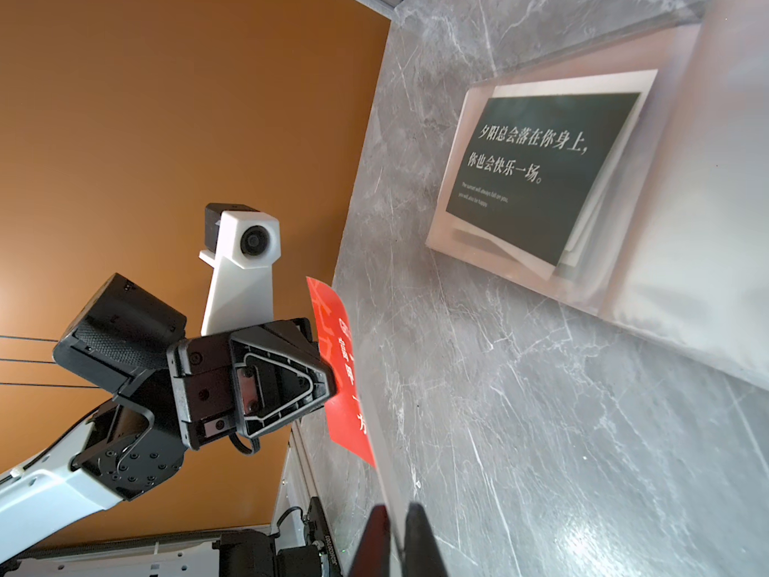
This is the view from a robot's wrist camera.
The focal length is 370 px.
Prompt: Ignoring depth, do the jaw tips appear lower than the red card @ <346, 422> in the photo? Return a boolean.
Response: true

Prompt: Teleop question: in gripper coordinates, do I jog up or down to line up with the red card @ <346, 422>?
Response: down

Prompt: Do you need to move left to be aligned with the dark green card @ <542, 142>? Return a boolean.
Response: false

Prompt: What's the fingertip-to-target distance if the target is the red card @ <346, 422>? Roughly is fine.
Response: 0.12 metres

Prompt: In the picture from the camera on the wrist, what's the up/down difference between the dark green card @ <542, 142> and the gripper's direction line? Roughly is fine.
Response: up: 0.07 metres

